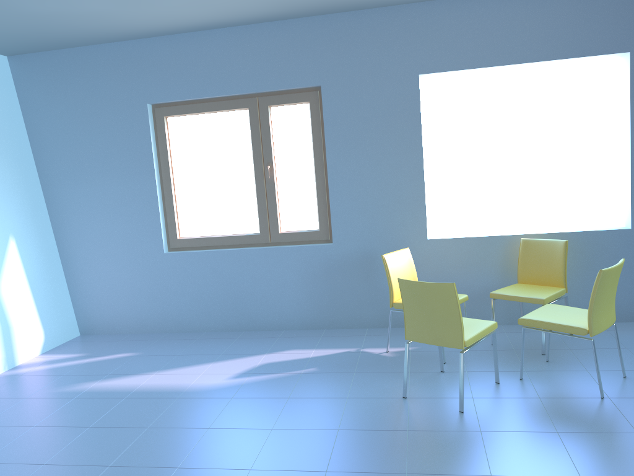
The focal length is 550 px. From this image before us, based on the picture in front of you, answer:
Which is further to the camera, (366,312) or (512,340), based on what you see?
(366,312)

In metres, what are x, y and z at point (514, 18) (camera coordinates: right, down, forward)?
(1.44, -1.60, 4.00)

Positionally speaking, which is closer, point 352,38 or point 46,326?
point 352,38

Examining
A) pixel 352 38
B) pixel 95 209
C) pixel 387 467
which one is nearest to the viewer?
pixel 387 467

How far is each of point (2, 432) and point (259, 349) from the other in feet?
5.71

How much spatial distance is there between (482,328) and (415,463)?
36.6 inches

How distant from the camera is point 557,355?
11.8 ft

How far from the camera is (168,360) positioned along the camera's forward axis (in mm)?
4113

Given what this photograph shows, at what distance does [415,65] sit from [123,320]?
3290 mm

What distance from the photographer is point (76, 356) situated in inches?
173

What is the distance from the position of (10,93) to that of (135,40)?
3.98ft

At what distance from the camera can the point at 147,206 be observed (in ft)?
15.5

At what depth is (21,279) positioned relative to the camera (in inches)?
174

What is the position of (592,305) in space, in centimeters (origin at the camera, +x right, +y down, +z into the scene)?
(146, 36, 291)

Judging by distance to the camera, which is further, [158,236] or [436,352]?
[158,236]

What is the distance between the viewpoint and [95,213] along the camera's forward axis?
15.8 ft

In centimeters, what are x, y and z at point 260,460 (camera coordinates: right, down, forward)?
(-27, 104, 258)

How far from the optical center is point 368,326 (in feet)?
14.8

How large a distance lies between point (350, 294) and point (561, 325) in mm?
1816

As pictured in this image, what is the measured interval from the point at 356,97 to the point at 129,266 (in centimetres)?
243

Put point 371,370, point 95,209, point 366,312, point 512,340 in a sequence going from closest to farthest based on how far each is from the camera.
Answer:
point 371,370, point 512,340, point 366,312, point 95,209

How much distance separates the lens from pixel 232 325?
4.73 m

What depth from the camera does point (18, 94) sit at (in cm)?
478
